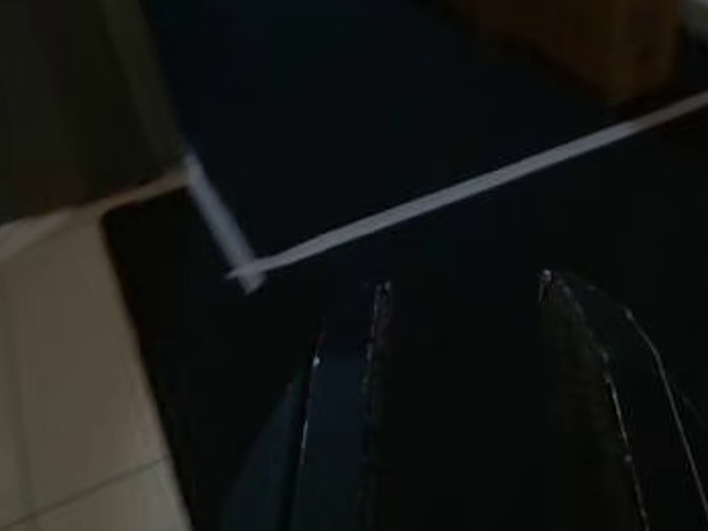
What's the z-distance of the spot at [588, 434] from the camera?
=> About 82 mm from the camera.
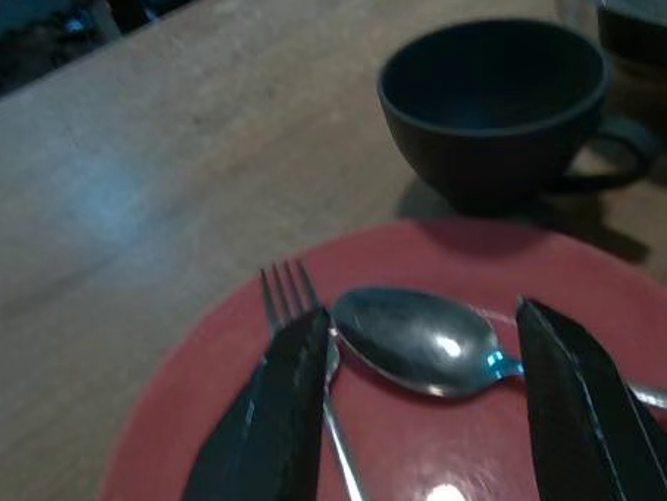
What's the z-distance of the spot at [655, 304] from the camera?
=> About 216 mm from the camera.
